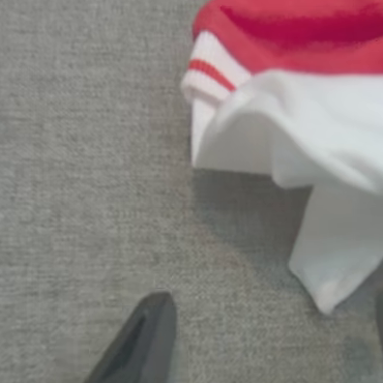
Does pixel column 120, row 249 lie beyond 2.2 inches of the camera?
yes
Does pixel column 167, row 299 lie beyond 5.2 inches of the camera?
no
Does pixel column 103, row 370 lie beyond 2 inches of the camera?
yes
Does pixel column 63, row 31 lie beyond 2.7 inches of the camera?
yes
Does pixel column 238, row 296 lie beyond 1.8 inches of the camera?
yes
